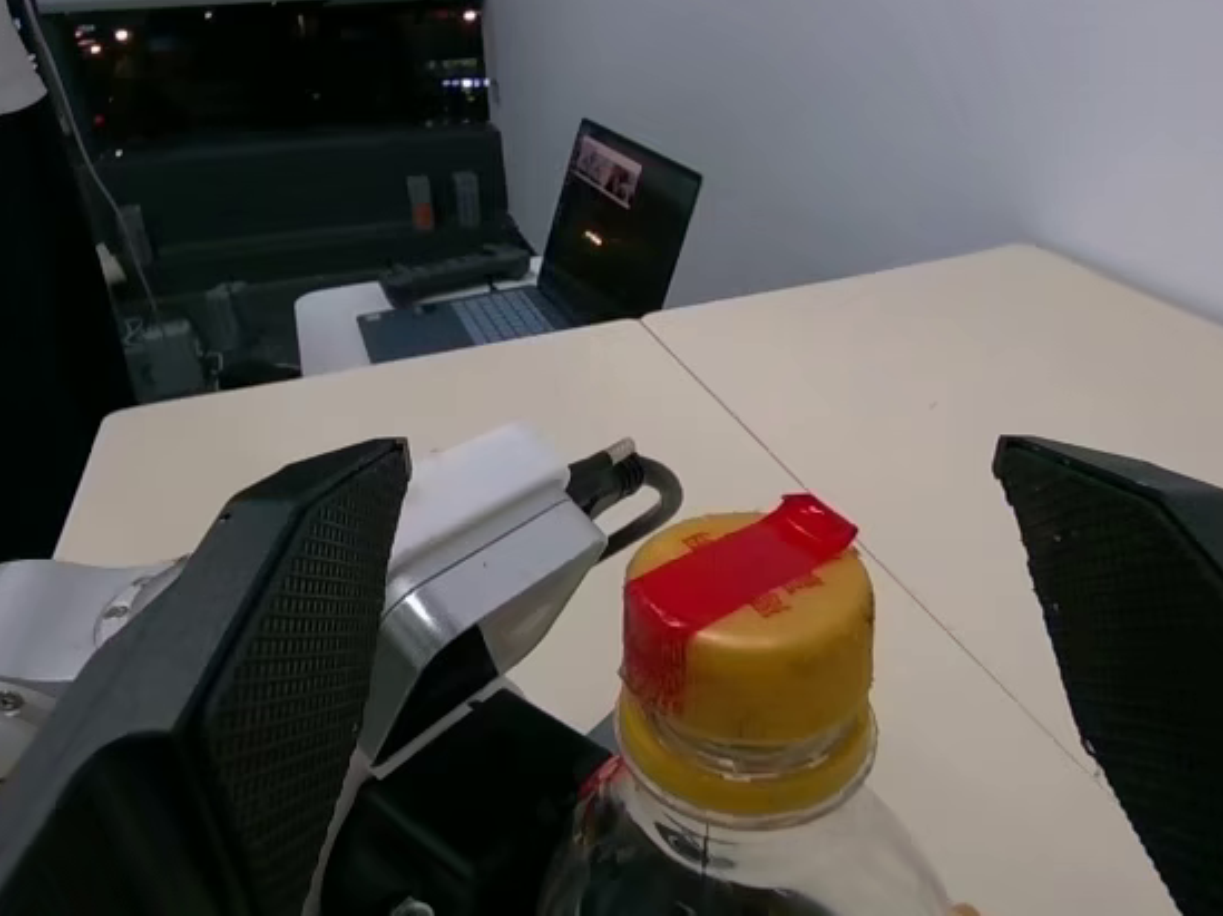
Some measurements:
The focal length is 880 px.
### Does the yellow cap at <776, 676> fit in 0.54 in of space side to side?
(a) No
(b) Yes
a

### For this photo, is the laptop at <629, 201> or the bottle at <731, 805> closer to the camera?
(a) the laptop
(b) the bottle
b

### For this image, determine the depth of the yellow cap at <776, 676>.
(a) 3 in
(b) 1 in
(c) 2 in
a

